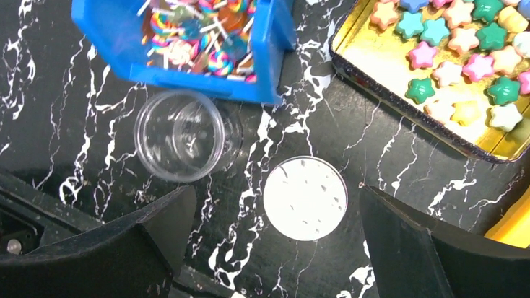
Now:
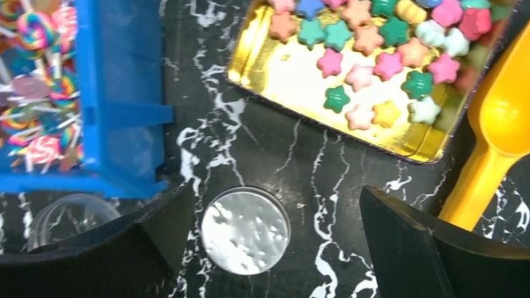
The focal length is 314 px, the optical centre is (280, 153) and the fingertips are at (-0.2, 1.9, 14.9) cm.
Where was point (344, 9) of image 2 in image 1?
[446, 8]
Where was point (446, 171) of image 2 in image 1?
[513, 182]
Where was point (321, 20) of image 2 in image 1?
[423, 15]
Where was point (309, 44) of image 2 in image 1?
[406, 35]
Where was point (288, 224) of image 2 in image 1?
[347, 200]
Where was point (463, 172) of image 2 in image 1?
out of view
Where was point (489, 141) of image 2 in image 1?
out of view
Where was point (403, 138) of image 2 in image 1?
[479, 138]
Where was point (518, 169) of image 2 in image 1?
out of view
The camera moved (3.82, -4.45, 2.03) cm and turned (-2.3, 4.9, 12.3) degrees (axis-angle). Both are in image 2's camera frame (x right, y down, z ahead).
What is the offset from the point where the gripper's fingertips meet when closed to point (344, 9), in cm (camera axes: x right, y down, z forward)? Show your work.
Same point in image 1: (446, 8)
Lens distortion: small
Without the rotation = (446, 8) rotated by (2.3, -4.9, -12.3) degrees = (381, -31)
Shift in y = -31 - 9 = -40 px
Pixels from centre = -31 - 153 = -184 px
Depth = (focal length * move down - pixels from centre * move ahead) / shift = (314 * (-4.45) - (-184) * 2.03) / (-40) = (-1397.3 - (-373.52)) / (-40) = -1023.78 / (-40) = 25.6 cm
Right of the camera ≈ 5.2 cm
Down from the camera ≈ -11.9 cm
From the fingertips = (right, down, depth) - fingertips = (5.2, -11.9, 25.6) - (-0.2, 1.9, 14.9) = (5.4, -13.8, 10.7) cm
Would closing now pinch that exact spot? no
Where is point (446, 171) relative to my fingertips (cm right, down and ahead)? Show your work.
Same point in image 1: (513, 182)
Lens distortion: small
Without the rotation = (513, 182) rotated by (2.3, -4.9, -12.3) degrees = (473, 123)
Shift in y = 123 - 171 = -48 px
Pixels from centre = 123 - 153 = -30 px
Depth = (focal length * move down - pixels from centre * move ahead) / shift = (314 * (-4.45) - (-30) * 2.03) / (-48) = (-1397.3 - (-60.9)) / (-48) = -1336.4 / (-48) = 27.8 cm
Right of the camera = (x - centre x) * depth / focal length = (446 - 280) * 27.8 / 314 = 14.7 cm
Down from the camera = (y - centre y) * depth / focal length = (171 - 153) * 27.8 / 314 = 1.6 cm
From the fingertips = (right, down, depth) - fingertips = (14.7, 1.6, 27.8) - (-0.2, 1.9, 14.9) = (14.9, -0.3, 12.9) cm
Would closing now pinch that exact spot? no
